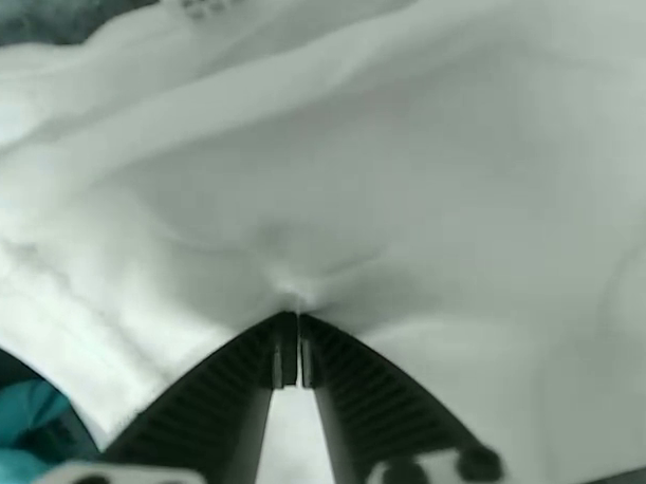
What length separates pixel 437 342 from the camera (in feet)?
0.533

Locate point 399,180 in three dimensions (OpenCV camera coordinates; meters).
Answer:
(0.023, -0.019, 0.144)

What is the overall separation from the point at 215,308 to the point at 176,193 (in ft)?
0.125

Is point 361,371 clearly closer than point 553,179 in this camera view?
Yes

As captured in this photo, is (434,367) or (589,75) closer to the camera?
(589,75)

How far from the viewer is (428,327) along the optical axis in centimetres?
16.1

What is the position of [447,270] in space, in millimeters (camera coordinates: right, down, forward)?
(40, 9, 154)

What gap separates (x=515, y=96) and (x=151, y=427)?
12.7 centimetres

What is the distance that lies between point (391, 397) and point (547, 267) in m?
0.078

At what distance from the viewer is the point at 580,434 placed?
171mm

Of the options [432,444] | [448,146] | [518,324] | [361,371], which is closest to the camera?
[432,444]

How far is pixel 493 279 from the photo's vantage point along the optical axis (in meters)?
0.156

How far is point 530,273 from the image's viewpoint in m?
0.155

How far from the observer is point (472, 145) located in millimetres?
141

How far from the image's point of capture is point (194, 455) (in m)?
0.095

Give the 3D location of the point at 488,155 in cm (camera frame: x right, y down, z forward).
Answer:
(4.9, -2.6, 14.2)

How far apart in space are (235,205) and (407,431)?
0.081 m

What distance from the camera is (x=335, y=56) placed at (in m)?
0.130

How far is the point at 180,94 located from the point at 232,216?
37 mm

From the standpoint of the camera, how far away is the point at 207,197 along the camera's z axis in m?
0.143

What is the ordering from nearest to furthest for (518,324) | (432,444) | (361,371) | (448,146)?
(432,444)
(361,371)
(448,146)
(518,324)

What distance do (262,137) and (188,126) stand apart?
0.021m
